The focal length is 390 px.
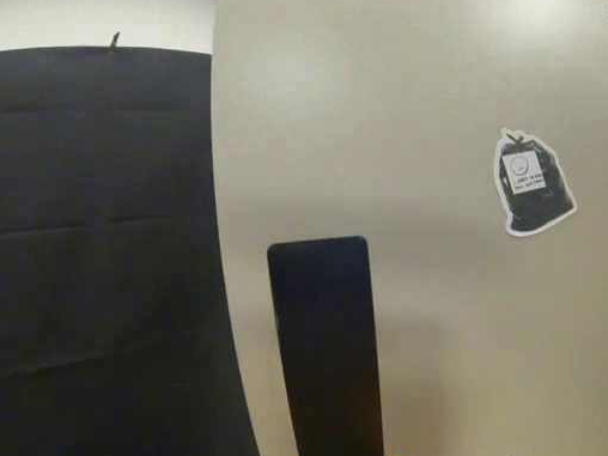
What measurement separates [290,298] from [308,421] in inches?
1.68

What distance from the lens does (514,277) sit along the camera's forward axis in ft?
0.45

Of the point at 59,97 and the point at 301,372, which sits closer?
the point at 301,372

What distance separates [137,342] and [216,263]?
340mm

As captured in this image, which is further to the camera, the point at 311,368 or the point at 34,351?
the point at 34,351

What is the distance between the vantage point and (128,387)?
2.861 feet

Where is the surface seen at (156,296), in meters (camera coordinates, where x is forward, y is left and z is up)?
(0.978, 0.396, -0.191)

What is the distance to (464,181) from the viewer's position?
0.459ft

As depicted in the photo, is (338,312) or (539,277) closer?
(338,312)

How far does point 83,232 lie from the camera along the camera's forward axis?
0.90 meters

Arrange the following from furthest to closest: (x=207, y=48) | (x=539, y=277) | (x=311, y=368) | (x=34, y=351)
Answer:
1. (x=207, y=48)
2. (x=34, y=351)
3. (x=539, y=277)
4. (x=311, y=368)

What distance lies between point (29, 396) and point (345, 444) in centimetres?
100.5

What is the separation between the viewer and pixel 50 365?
0.77 meters

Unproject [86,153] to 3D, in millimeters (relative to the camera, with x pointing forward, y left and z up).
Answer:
(947, 594, 258)

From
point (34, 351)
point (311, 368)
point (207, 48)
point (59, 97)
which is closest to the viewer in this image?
point (311, 368)

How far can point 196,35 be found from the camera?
1.20m

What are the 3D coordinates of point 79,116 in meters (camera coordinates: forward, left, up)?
(0.949, 0.639, 0.392)

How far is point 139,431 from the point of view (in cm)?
85.0

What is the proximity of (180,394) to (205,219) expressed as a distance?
56.5 centimetres

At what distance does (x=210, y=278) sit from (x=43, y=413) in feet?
2.10

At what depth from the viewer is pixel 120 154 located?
100.1 centimetres

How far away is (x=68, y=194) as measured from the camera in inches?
35.45

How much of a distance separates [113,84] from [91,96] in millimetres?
80
